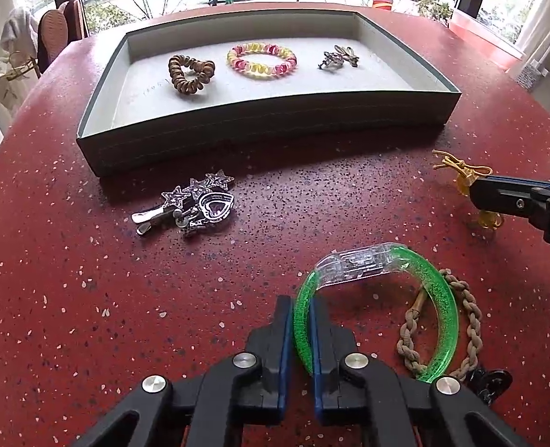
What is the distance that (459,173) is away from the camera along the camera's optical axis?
0.155 metres

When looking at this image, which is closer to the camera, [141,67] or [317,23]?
[141,67]

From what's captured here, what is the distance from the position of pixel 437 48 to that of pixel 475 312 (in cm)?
42.4

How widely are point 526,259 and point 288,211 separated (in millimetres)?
169

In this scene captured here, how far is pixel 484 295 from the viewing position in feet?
0.439

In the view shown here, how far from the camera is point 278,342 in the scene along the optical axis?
0.090 m

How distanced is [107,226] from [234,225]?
0.258ft

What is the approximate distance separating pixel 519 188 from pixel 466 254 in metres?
0.053

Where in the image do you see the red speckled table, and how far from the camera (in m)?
(62, 307), 0.125 m

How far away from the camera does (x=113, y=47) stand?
31.1 cm

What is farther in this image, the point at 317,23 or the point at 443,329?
the point at 317,23

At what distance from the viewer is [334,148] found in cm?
19.3

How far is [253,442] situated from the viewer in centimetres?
9.8

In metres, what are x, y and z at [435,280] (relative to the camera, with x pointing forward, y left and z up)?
(0.121, -0.075, -0.027)

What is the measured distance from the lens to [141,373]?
11.2 centimetres

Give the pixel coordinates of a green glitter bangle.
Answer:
(442, 307)

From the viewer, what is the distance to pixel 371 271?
0.128m

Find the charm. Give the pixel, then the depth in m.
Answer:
(462,171), 0.153 m

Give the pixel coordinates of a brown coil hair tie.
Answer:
(190, 74)

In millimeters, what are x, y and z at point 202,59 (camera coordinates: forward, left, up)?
(263, 78, 169)

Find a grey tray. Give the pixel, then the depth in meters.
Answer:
[252,127], 0.178 meters

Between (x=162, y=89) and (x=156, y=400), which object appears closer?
(x=156, y=400)

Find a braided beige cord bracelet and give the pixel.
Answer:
[474, 317]
